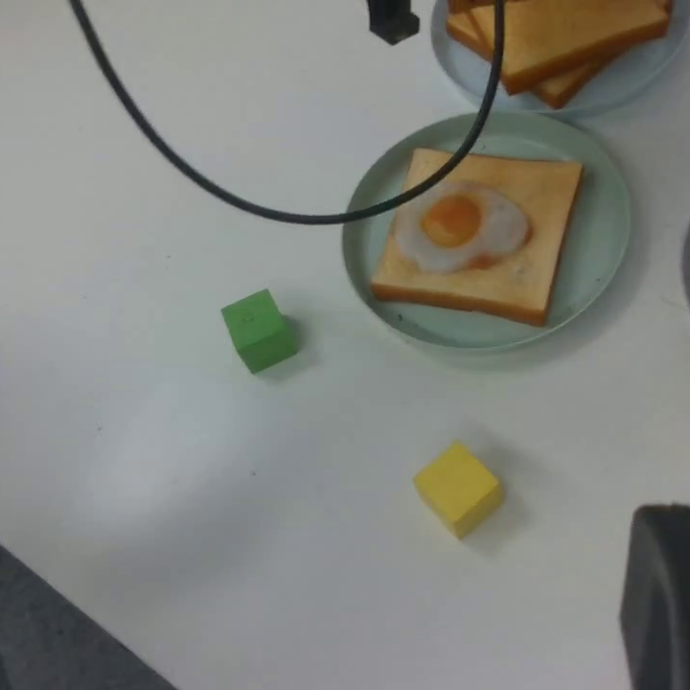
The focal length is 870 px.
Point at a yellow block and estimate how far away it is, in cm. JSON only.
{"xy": [458, 485], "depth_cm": 48.1}
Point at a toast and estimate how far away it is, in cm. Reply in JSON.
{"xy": [504, 288], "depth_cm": 54.5}
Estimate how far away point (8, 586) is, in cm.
134.7
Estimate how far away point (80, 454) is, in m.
0.583
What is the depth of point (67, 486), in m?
0.575
